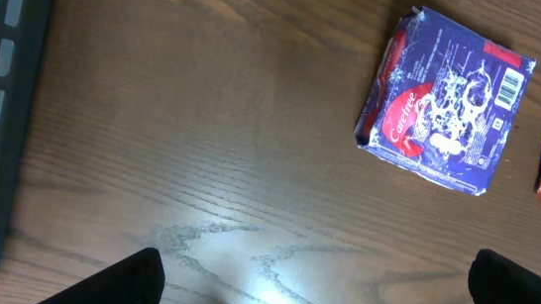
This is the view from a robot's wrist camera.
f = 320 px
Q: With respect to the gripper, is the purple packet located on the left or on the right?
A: right
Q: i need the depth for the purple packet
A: about 26.1 centimetres
